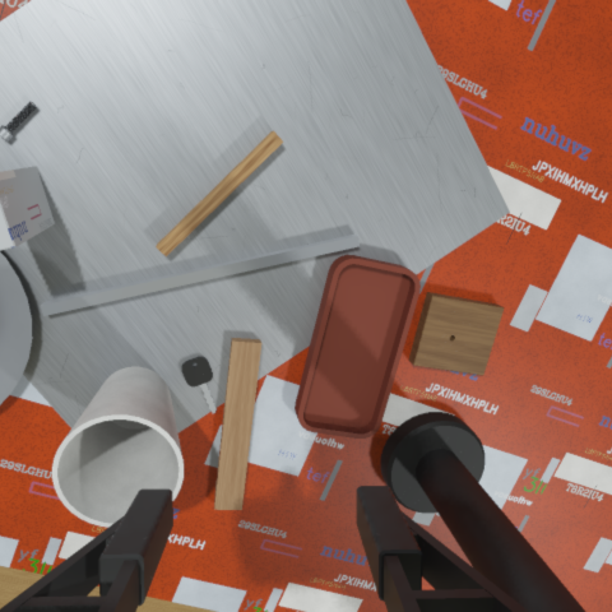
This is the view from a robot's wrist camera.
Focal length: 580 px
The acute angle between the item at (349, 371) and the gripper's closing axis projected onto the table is 77°.
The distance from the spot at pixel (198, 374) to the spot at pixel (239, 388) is 3 cm.
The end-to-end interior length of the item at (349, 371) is 14 cm.
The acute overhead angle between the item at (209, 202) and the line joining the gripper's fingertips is 43°.
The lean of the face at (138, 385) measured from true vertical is 6°.
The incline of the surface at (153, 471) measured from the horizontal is 84°.
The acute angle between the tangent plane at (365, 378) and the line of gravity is 90°.
